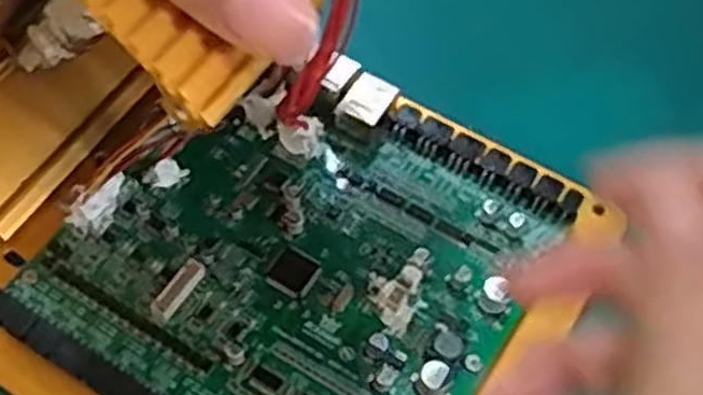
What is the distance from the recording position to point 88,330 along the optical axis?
0.881 ft

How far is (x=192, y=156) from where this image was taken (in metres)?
0.31

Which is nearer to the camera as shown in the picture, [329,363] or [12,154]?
[329,363]

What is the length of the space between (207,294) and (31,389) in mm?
68

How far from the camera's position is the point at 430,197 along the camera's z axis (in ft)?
1.02

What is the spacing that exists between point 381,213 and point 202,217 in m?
0.07

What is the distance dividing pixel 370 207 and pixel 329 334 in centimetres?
5.4

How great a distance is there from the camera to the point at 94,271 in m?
0.28

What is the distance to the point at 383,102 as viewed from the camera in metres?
0.32

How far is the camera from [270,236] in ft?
0.97

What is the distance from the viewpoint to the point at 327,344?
0.28 metres

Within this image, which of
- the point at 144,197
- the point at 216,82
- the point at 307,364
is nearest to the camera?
the point at 216,82

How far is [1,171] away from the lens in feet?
0.98

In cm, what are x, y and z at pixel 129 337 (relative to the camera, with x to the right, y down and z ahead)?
(-7.5, 4.7, 26.9)

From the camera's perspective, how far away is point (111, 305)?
27.4 centimetres

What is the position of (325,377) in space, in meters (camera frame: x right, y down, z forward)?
(-0.009, 0.059, 0.268)

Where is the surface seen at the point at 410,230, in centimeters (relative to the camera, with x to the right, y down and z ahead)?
(2.1, 1.2, 30.3)

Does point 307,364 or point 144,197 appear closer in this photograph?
point 307,364

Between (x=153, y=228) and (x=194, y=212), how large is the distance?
1.6 cm

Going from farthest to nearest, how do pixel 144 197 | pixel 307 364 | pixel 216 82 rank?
pixel 144 197
pixel 307 364
pixel 216 82

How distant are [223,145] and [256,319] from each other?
7.4 centimetres

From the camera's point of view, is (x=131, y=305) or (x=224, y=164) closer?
(x=131, y=305)

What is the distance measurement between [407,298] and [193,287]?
73 mm
